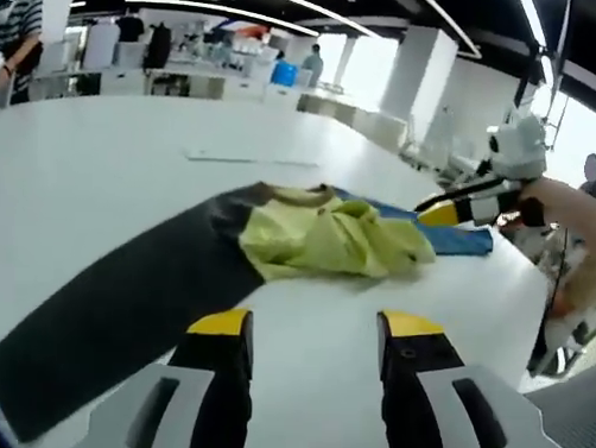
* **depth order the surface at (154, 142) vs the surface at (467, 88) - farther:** the surface at (467, 88)
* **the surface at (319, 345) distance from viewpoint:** 20.6 cm
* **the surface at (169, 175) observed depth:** 35.8 cm
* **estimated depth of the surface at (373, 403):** 16.6 cm
